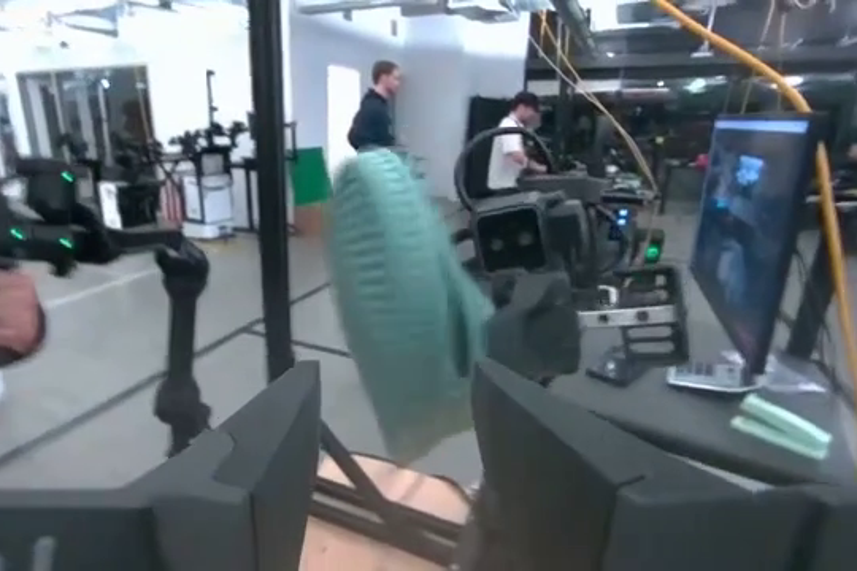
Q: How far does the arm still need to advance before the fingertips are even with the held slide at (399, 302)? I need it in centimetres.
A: 12 centimetres.
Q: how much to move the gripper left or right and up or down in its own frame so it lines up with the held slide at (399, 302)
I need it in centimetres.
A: Right by 1 centimetre, down by 3 centimetres.
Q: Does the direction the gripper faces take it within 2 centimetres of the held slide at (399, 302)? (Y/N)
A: N.
